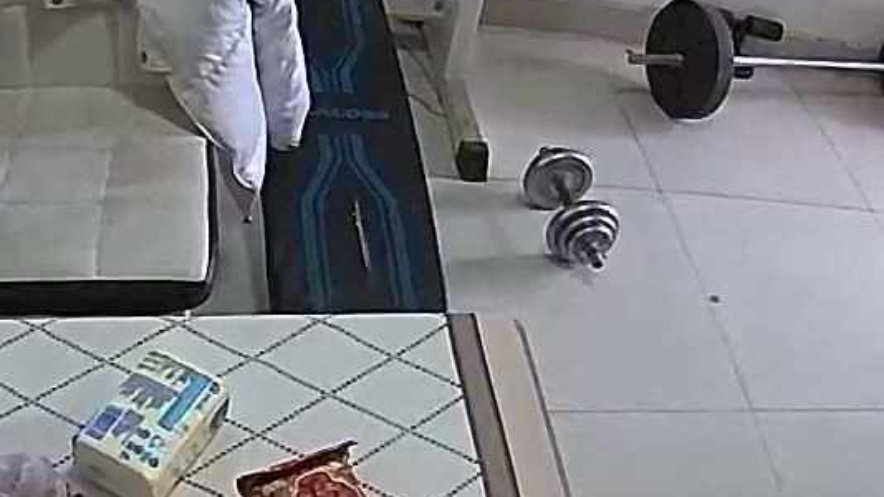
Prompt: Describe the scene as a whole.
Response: This is an indoor room with pale floor tiles, where exercise weights sit on the floor to the right. A pale cushioned seat and a dark mat with blue lines are on the left. In the foreground, a surface with a diamond pattern holds a pale printed package and a red packet.

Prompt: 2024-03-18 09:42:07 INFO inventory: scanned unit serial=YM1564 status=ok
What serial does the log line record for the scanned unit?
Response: The recorded serial is YM1564.

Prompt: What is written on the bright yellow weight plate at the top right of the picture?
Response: The weight plate at the top right is black, not bright yellow, and no writing can be read on it.

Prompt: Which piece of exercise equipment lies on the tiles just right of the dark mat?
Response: It is a dumbbell with silver-coloured plates.

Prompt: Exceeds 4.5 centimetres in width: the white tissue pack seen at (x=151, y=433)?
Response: yes

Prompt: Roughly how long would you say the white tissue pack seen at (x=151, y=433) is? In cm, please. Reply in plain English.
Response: It measures roughly 10.2 centimetres.

